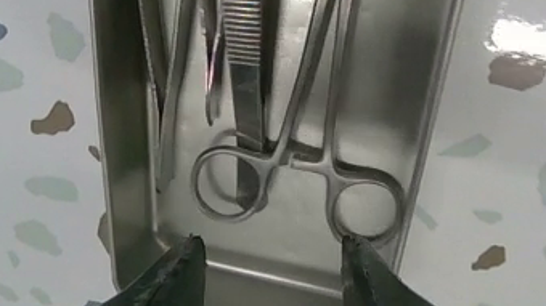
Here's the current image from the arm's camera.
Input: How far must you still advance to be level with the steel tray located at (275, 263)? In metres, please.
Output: 0.033
